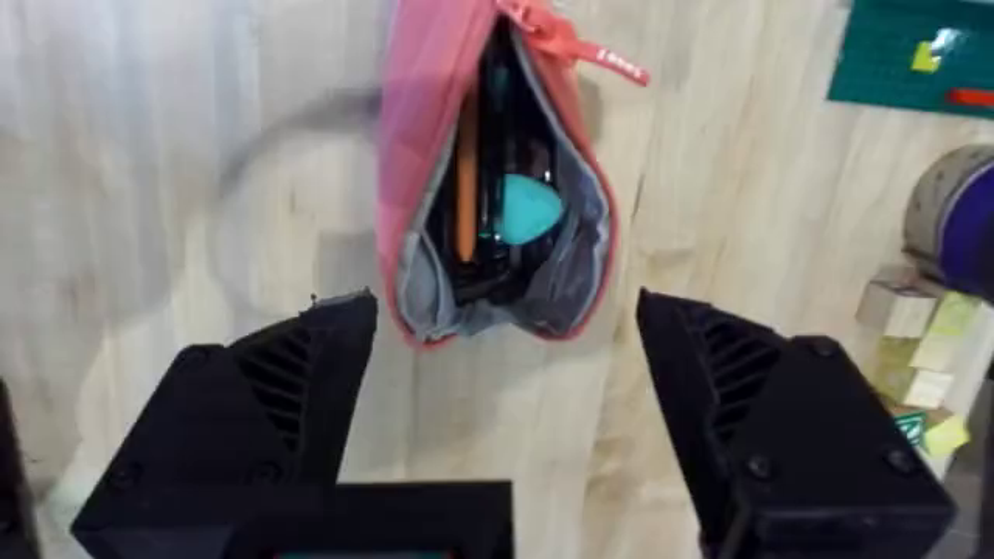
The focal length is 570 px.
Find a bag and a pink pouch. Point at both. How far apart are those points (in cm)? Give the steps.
Bag: pixel (482, 123), depth ≈ 29.9 cm
Pink pouch: pixel (440, 33), depth ≈ 23.7 cm
Difference in the image plane ≈ 2.6 cm
Depth difference = 29.9 - 23.7 = 6.2 cm
Distance = sqrt(difference in the image plane^2 + depth difference^2) = sqrt(2.6^2 + 6.2^2) = 6.7 cm
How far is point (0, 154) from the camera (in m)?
0.304
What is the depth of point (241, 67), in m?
0.306
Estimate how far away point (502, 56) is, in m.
0.289
